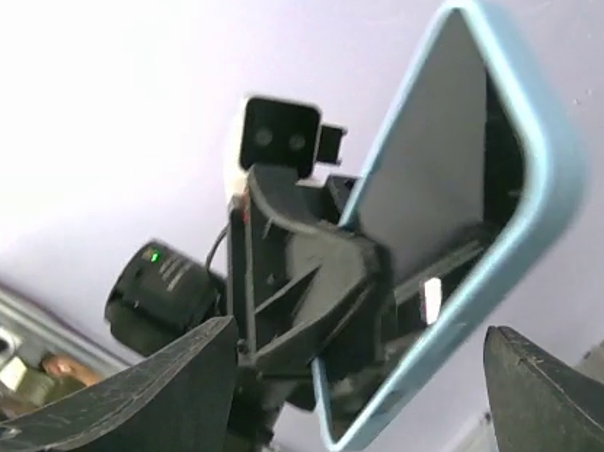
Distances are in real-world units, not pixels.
Operator: How much distance lies between the point at column 214, row 39 and the point at column 162, row 82, point to point?
Robot: around 3.0 in
Operator: Please report the distance between the lens and the point at column 389, row 375.
Robot: around 6.3 in
Operator: distance from camera to the point at column 400, row 199?
Robot: around 7.0 in
